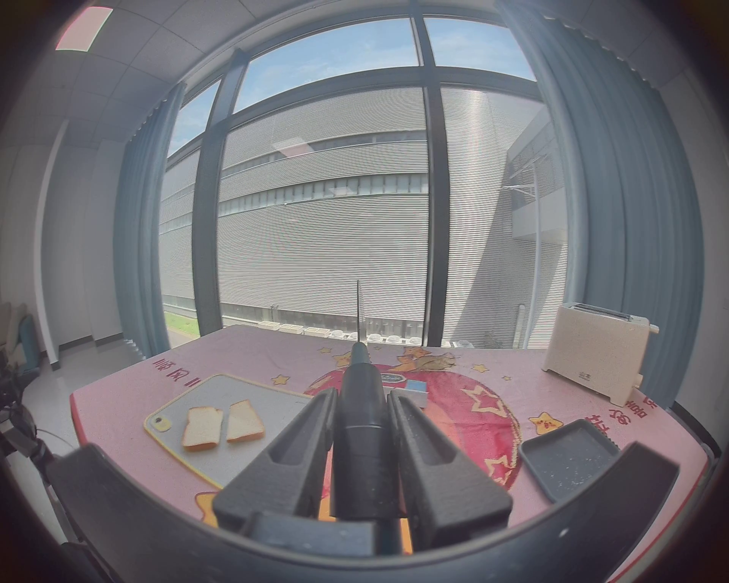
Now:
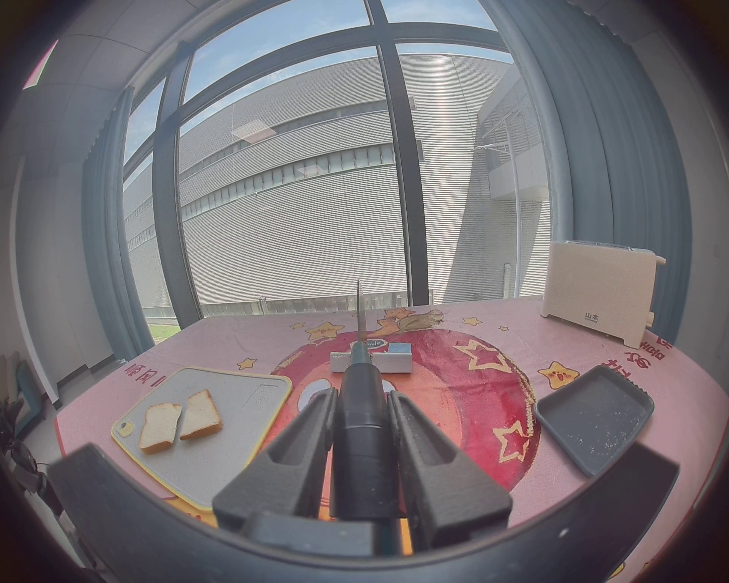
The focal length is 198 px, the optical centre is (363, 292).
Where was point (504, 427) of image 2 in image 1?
[493, 459]
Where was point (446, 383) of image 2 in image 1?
[452, 420]
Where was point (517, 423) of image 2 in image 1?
[504, 456]
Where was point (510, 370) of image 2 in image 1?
[506, 415]
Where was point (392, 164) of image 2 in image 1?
[419, 194]
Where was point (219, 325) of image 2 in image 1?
[248, 336]
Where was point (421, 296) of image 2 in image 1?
[436, 329]
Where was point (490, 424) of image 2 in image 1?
[483, 455]
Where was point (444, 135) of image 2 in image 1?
[473, 172]
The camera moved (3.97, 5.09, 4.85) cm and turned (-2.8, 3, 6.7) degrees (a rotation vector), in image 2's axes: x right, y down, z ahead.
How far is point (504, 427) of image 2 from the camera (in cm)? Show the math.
Match in image 1: (493, 459)
Lens distortion: too large to triangulate
Depth ≈ 14.7 cm
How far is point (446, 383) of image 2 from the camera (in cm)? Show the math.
Match in image 1: (452, 420)
Lens distortion: too large to triangulate
Depth ≈ 22.6 cm
